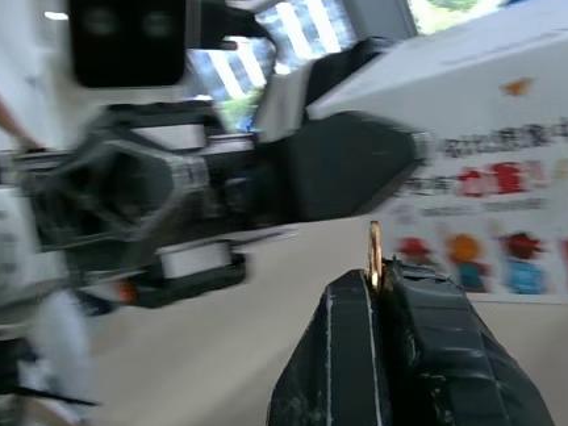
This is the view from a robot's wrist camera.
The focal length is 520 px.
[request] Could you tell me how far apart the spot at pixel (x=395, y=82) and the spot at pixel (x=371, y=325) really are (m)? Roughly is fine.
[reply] Roughly 0.21 m.
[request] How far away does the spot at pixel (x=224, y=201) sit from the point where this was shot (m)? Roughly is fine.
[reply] I'd estimate 0.15 m.
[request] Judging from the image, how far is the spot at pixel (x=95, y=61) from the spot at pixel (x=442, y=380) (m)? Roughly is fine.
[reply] ~0.15 m
